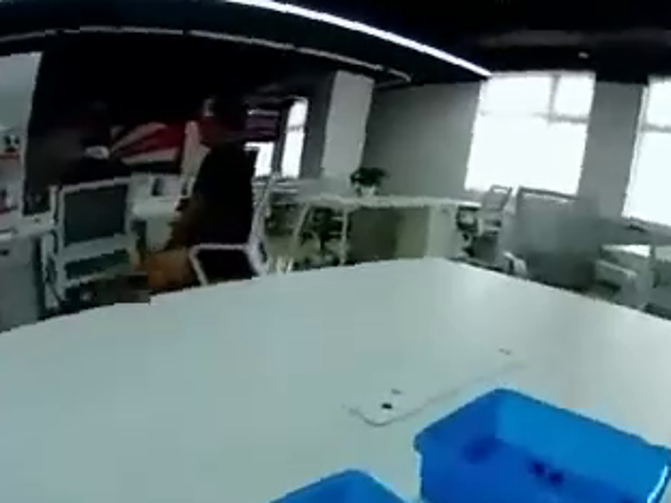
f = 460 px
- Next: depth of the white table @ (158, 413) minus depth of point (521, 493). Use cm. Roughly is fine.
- Along the optical axis, the white table @ (158, 413) is offset behind point (521, 493) by 19 cm.
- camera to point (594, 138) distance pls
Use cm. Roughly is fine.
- The picture puts point (594, 138) at a depth of 405 cm.
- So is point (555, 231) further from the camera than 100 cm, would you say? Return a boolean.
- True
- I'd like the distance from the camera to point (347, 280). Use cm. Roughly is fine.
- From the lens, point (347, 280) is about 95 cm away.
